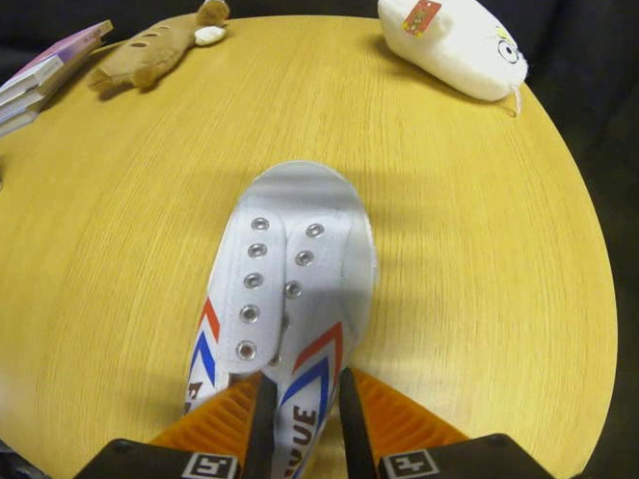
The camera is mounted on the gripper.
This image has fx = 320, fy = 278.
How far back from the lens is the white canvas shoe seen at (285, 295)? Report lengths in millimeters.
140

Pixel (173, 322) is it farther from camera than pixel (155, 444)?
Yes

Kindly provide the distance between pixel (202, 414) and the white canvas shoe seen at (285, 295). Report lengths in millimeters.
70

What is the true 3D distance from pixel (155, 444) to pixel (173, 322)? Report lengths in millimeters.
114

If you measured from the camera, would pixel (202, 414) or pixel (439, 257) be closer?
pixel (202, 414)

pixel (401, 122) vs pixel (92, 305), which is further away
pixel (401, 122)

